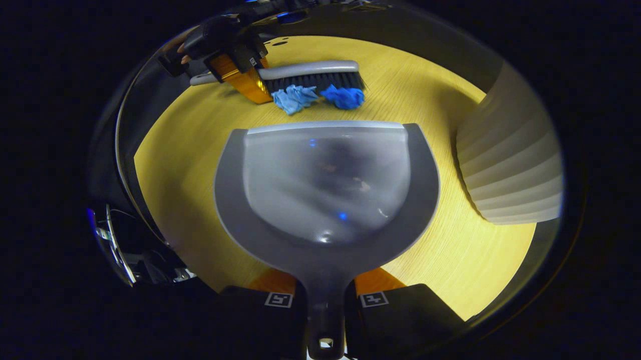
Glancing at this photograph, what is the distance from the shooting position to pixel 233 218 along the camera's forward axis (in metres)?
0.125

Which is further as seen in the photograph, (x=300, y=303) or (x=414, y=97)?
(x=414, y=97)

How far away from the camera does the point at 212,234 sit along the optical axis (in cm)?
16.4

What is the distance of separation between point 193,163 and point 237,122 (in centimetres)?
10.3

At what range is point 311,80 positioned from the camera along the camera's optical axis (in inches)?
6.55

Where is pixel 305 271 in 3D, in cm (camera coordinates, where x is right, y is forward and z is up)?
(-1.2, 10.1, -7.2)

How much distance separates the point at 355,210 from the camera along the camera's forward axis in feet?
0.483

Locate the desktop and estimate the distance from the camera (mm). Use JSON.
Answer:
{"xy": [185, 200], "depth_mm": 179}

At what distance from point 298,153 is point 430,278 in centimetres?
21.7

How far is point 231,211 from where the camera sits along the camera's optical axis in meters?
0.129

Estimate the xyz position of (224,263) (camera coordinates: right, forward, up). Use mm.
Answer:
(-124, 154, -115)

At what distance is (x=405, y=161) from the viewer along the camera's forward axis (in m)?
0.151

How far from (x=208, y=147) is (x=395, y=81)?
0.328 m

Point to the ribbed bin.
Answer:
(511, 164)

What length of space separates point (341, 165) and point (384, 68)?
25.7 centimetres

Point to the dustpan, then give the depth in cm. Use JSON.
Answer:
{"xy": [325, 200], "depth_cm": 15.2}

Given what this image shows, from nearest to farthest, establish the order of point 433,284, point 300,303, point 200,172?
point 300,303, point 433,284, point 200,172

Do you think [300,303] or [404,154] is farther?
[404,154]

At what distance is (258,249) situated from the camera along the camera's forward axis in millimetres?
111

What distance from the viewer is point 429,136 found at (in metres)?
0.165
